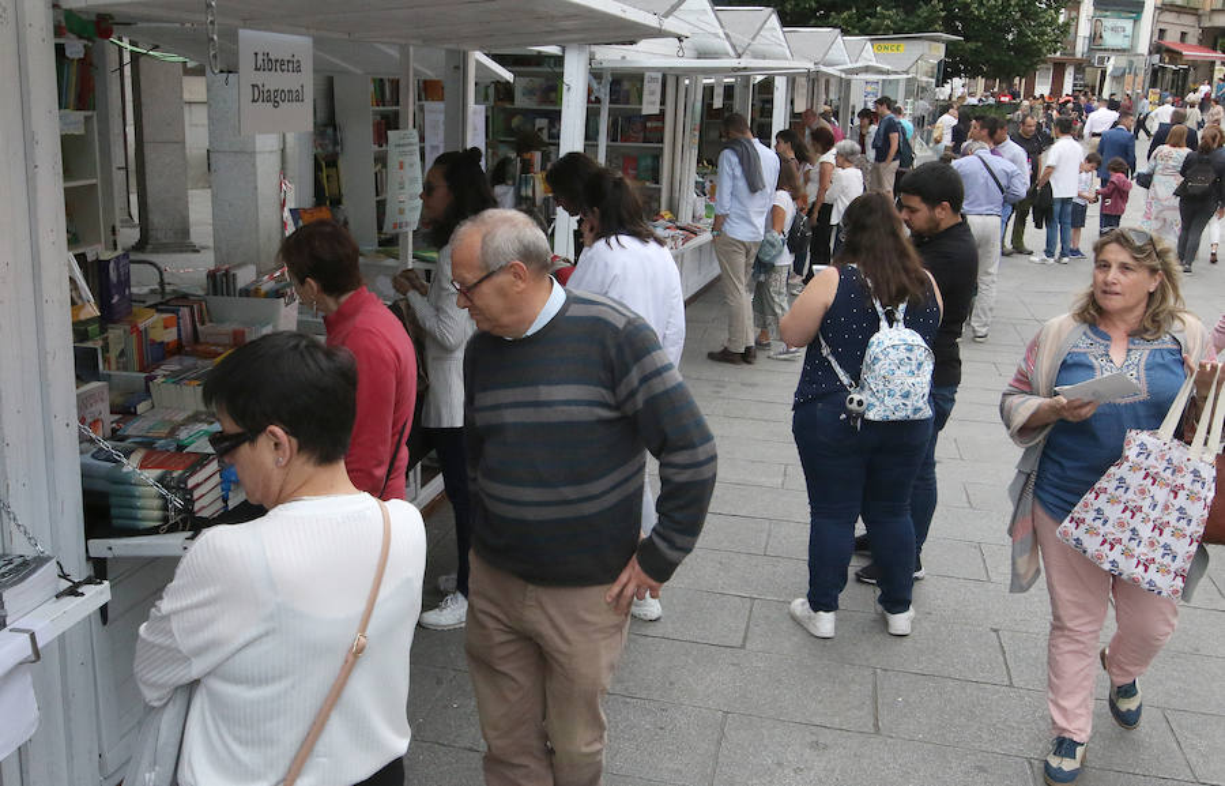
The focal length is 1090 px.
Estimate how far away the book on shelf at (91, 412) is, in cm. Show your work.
Edge pixels: (93, 381), (98, 435)
Physical size ~ 15.8 cm
Size in the image = sqrt((98 - 93)**2 + (435 - 381)**2) = 54 px
Depth = focal length * physical size / size in the image = 1090 * 15.8 / 54 = 318.9 cm
